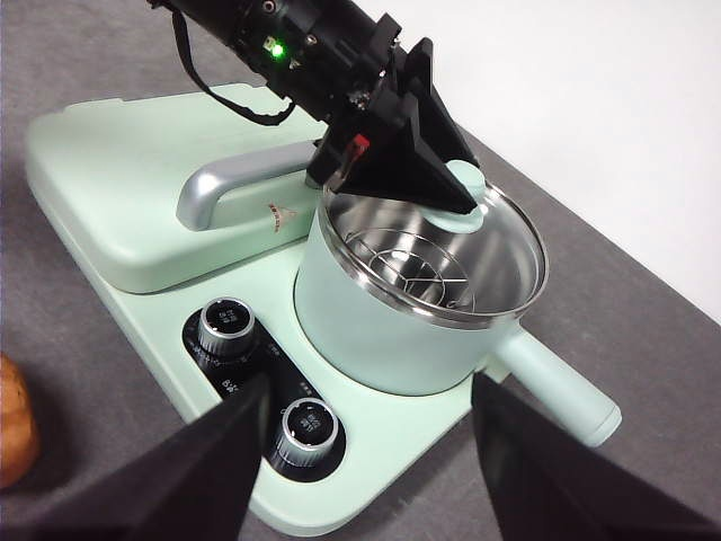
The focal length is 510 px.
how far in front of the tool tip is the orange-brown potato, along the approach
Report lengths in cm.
11.6
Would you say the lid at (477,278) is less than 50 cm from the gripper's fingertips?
yes
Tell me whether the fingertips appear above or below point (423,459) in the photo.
above
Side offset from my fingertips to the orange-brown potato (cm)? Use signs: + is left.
18.6
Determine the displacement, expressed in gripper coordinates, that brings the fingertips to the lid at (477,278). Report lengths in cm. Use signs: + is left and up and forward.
-7.9, -7.1, 24.4
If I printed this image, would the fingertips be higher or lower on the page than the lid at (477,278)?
lower
